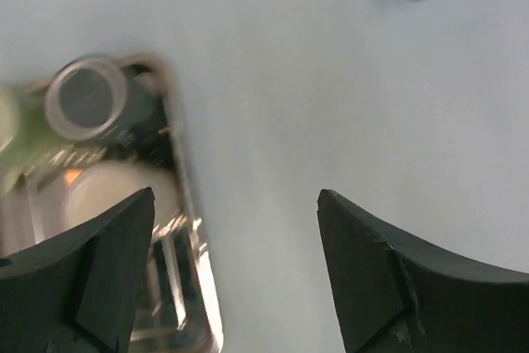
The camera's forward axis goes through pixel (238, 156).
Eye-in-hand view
Question: Express the green mug's location in a fingertip-centered frame whose axes match the camera (x forward, y right, z up). Units: inches.
Answer: 7.4, -8.5, 1.3

